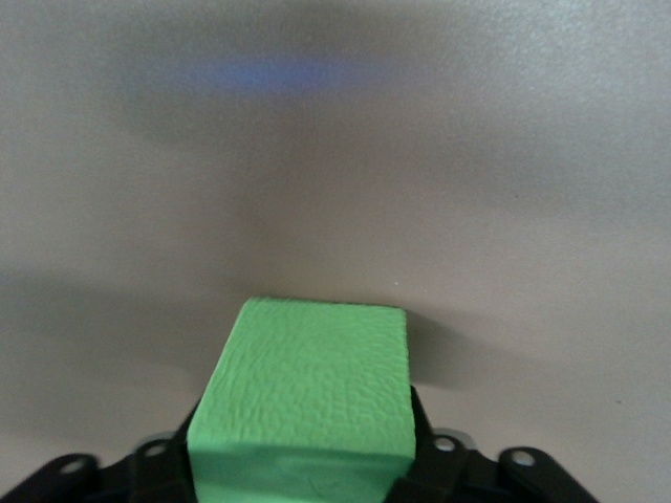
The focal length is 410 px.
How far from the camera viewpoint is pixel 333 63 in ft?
0.356

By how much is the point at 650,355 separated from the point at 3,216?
0.240 m

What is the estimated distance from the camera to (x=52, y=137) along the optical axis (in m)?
0.131

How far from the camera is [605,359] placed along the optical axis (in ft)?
0.479

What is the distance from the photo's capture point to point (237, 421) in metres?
0.108

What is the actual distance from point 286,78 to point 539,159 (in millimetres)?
75

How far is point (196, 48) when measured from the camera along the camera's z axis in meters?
0.111

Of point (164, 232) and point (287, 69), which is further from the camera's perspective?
point (164, 232)

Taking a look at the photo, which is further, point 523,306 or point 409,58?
point 523,306

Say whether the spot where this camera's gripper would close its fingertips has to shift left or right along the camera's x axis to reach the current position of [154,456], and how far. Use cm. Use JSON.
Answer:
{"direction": "left", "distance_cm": 3.8}

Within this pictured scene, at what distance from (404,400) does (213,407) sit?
0.053 m

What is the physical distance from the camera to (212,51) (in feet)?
0.365

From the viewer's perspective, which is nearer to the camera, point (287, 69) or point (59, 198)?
point (287, 69)

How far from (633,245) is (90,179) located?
177mm

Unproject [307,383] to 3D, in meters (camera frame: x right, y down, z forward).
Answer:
(-0.009, 0.038, 0.119)

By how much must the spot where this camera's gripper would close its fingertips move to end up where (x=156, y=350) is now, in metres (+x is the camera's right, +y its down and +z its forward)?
(-0.068, -0.017, 0.011)

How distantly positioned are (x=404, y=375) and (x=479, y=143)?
0.072 meters

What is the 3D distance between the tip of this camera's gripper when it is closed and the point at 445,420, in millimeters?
59

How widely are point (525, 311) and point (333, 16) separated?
4.37 inches

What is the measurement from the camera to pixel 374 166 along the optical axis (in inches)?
4.78

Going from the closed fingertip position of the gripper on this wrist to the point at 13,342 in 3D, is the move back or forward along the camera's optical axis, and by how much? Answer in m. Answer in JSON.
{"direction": "forward", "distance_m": 0.020}

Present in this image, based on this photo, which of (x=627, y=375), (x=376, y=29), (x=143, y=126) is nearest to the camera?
(x=376, y=29)

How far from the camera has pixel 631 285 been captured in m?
0.130

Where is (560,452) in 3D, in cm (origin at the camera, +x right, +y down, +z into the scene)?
(9.6, 8.6, 17.4)

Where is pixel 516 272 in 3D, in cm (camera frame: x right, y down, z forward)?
(5.9, 0.7, 13.3)

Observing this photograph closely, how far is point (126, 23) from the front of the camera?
11.0 cm

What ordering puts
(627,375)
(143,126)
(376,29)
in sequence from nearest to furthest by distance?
(376,29)
(143,126)
(627,375)
